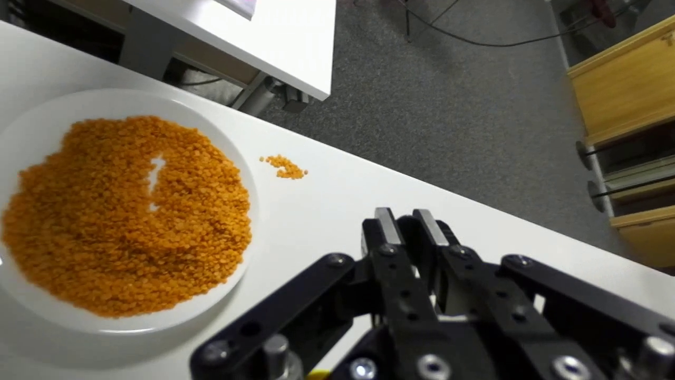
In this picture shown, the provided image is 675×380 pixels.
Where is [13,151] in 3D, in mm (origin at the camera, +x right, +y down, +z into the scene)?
(-215, -26, 253)

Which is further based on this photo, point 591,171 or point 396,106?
point 591,171

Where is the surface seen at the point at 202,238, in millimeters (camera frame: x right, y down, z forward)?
(-103, 36, 288)

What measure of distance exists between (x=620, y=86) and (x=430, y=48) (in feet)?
6.900

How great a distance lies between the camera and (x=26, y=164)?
0.252 m

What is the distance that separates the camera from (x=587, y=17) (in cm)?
367.4

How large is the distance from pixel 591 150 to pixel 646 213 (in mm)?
647

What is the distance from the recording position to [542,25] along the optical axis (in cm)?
346.9

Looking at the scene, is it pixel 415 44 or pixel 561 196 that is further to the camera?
pixel 561 196

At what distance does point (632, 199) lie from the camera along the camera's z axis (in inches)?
119.77

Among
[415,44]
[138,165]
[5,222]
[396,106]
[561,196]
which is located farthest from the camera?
[561,196]

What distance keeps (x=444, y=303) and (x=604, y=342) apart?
0.045m

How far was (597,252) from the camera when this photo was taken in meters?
0.804

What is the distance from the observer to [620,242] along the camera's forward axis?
297.6 cm

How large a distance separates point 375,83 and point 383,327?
1723 millimetres

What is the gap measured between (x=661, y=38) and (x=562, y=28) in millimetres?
939

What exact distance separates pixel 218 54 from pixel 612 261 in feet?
3.025

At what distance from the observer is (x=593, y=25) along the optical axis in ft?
11.896

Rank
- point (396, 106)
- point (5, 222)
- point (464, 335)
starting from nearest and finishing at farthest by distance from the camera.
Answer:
point (464, 335) → point (5, 222) → point (396, 106)

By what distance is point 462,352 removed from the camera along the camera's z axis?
78mm

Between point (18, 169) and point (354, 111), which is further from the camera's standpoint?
point (354, 111)

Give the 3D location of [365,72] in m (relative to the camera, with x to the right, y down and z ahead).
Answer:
(0.125, -0.533, 1.711)

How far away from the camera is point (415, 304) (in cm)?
9.4
